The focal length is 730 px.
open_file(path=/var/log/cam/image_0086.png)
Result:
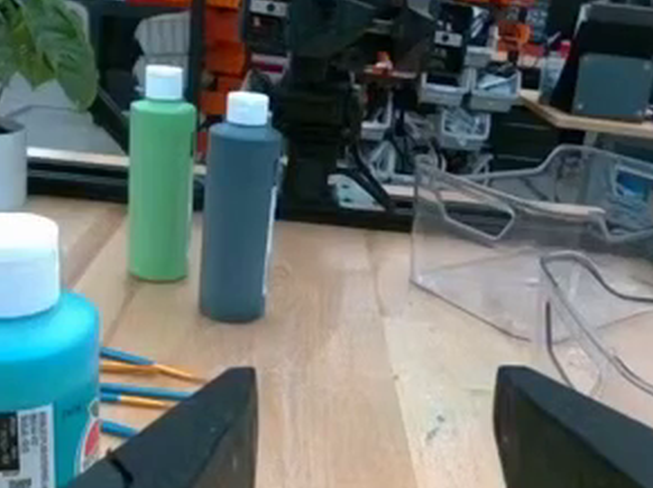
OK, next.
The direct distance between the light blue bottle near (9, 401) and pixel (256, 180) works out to 31.0 cm.
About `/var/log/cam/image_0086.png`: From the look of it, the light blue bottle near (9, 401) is 19.1 cm from the camera.
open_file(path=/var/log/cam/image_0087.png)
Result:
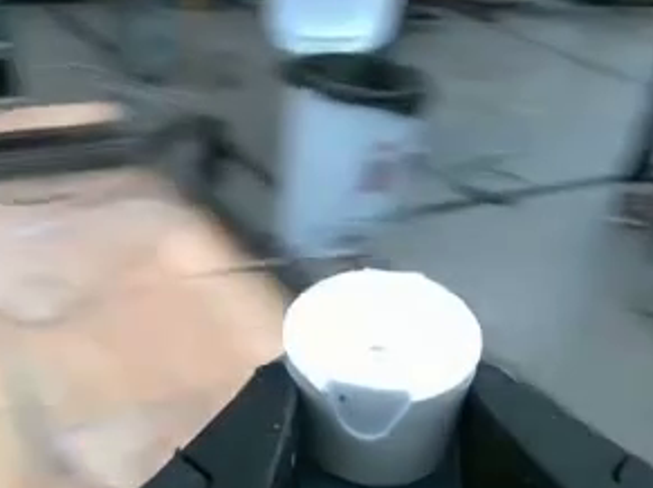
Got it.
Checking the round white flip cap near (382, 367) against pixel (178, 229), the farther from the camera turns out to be pixel (178, 229).
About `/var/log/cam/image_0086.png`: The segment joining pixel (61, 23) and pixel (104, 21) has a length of 322.6 cm.
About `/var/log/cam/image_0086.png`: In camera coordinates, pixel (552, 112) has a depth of 234.3 cm.
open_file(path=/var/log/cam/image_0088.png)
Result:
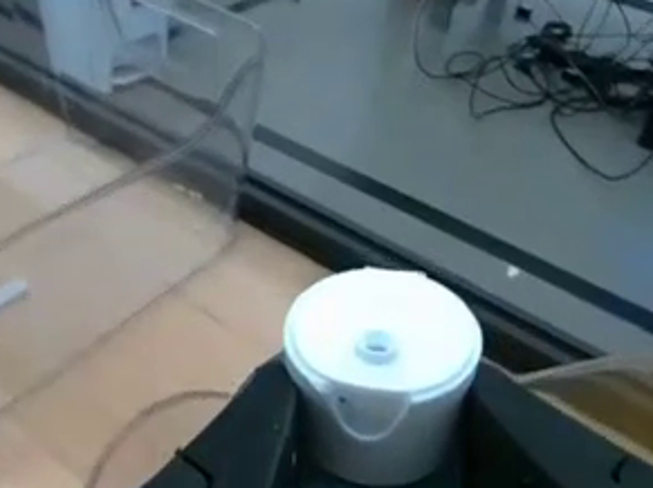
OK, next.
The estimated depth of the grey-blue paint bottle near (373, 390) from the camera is 9.3 cm.
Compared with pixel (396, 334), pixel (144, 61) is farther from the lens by 29.3 cm.
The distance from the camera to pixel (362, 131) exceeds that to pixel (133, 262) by 178.5 cm.
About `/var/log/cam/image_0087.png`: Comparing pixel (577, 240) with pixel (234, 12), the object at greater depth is pixel (234, 12).
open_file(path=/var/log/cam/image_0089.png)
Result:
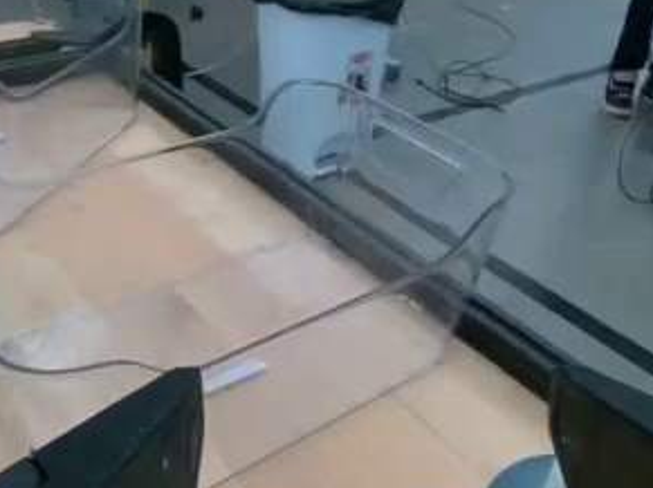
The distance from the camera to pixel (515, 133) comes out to 273.0 cm.
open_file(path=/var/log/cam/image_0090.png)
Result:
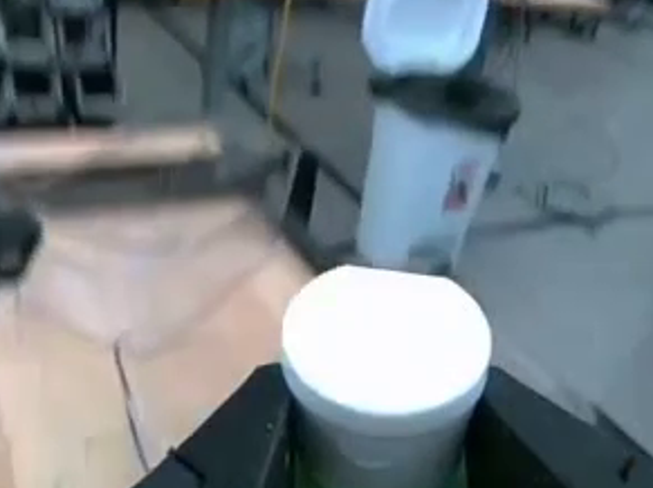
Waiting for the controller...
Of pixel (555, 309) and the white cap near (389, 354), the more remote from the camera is pixel (555, 309).
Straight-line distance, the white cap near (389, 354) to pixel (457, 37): 240.1 cm.
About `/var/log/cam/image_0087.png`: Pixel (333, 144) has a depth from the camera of 215.0 cm.
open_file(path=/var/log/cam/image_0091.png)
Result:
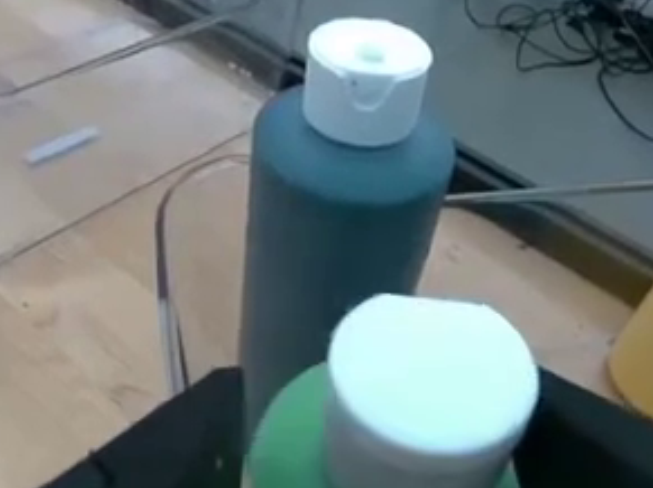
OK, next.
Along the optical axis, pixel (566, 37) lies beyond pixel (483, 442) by 234.4 cm.
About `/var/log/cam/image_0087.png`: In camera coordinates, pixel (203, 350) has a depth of 51.8 cm.
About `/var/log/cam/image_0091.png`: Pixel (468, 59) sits 224.6 cm from the camera.
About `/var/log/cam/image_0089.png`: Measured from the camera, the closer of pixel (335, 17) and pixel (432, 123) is pixel (335, 17).
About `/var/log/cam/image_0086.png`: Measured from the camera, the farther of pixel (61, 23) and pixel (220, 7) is pixel (220, 7).
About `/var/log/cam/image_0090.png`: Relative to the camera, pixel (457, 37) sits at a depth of 235.9 cm.
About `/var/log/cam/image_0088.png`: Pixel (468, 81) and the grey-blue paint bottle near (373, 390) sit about 243.8 cm from each other.
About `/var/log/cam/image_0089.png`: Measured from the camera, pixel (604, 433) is 9.0 cm away.
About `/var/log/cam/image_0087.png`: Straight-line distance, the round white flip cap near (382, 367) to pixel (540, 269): 256.3 cm.
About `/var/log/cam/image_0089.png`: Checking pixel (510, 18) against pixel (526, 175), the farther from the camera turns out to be pixel (510, 18).
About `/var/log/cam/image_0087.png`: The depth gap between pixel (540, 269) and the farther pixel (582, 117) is 168.3 cm.
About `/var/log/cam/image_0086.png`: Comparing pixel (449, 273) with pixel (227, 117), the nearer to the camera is pixel (227, 117).
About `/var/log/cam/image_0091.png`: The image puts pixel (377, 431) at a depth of 8.4 cm.
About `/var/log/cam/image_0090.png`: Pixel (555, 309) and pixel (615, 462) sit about 239.5 cm from each other.
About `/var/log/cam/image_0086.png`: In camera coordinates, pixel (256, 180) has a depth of 48.7 cm.
